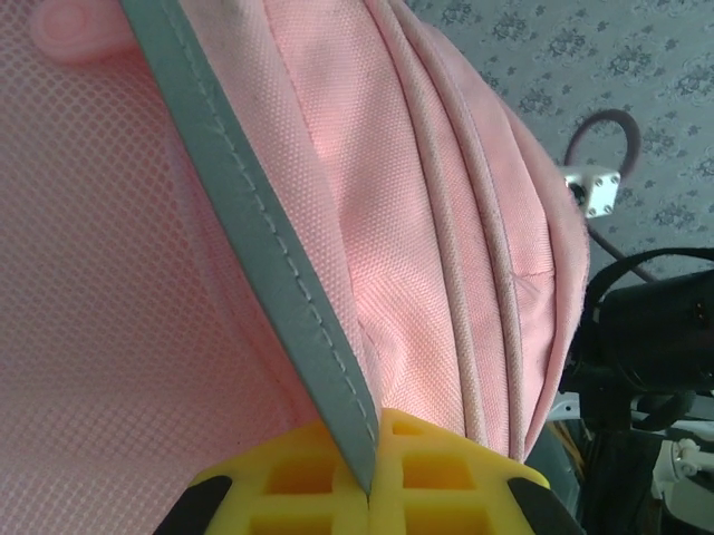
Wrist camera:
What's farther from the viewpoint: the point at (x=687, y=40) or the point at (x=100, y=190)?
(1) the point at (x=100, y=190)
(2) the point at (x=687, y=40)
2

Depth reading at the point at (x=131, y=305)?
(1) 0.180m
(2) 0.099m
2

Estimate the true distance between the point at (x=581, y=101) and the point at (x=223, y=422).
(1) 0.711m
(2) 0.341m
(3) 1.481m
1

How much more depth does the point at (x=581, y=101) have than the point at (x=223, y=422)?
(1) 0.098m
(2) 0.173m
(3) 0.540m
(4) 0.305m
3

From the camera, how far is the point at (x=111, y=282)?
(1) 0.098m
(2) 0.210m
1

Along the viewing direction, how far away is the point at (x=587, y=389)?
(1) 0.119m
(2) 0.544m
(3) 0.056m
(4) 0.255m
4

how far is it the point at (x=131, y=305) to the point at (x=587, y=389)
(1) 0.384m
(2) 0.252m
2

